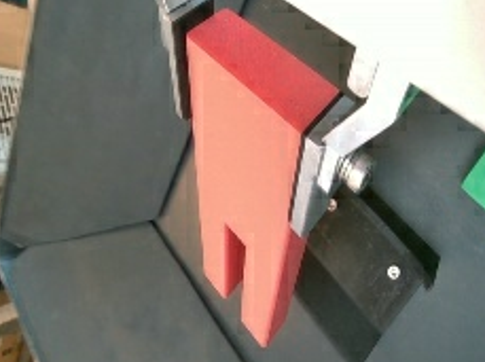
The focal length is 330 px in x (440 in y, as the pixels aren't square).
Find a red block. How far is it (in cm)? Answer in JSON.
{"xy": [253, 102], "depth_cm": 11.3}
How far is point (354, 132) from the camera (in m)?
0.092
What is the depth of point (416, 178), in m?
0.303
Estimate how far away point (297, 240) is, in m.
0.151
